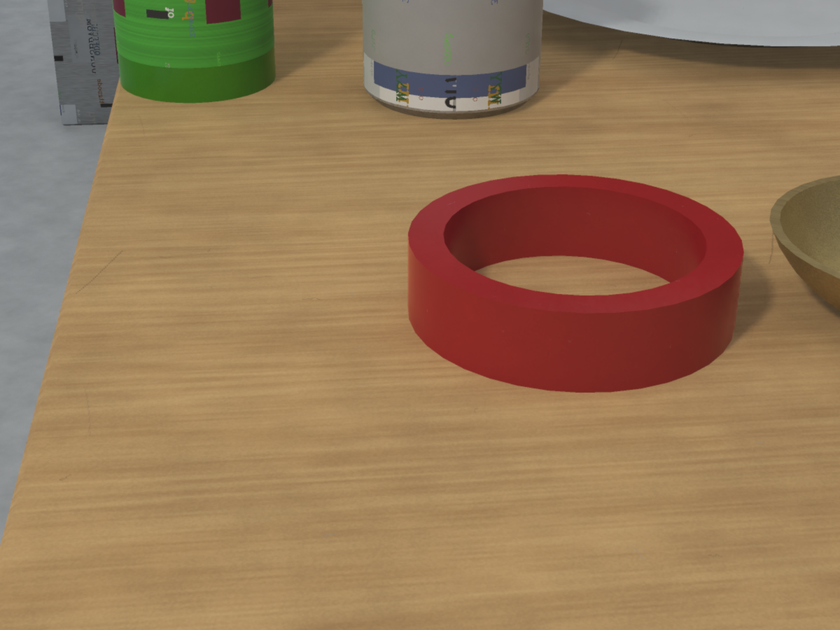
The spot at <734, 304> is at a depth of 39.6 centimeters.
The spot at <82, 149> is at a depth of 257.2 centimeters.
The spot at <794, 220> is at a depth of 43.3 centimeters.
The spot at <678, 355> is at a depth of 37.9 centimeters.
